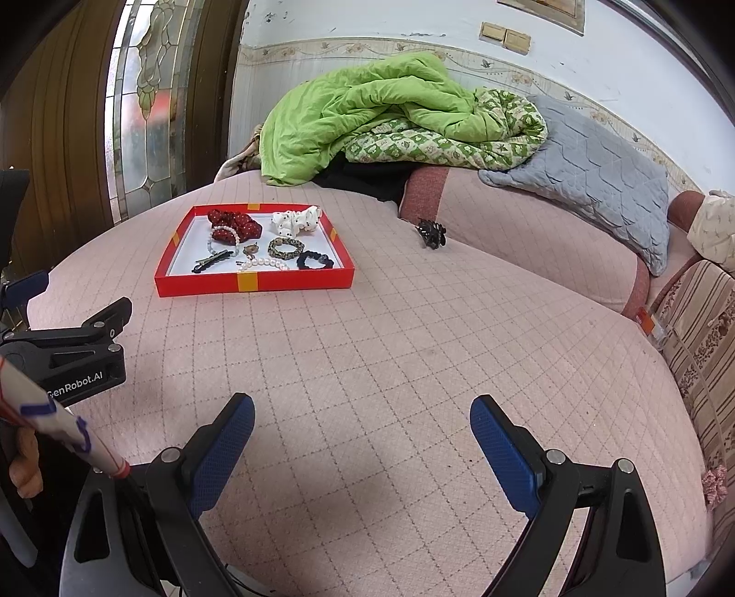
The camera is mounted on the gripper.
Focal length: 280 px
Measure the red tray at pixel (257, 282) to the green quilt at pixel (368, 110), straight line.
644 mm
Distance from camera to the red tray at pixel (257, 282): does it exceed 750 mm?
No
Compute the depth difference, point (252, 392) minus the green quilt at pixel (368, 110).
-416 mm
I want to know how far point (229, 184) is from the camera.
662 mm
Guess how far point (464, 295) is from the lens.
435 mm
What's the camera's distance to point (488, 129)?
540 mm
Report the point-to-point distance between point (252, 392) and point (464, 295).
347 mm
